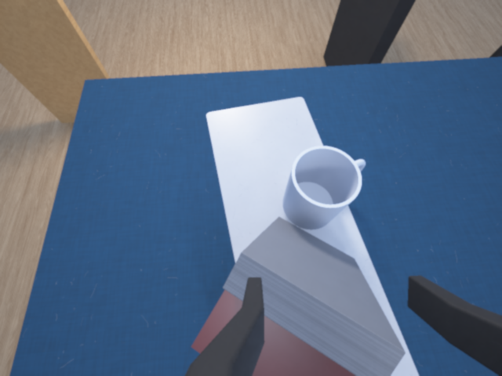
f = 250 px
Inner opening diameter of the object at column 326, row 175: 8.9 cm
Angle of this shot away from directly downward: 25°
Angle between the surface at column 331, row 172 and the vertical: 1°
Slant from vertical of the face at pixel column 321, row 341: 61°
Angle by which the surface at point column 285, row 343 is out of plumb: 90°
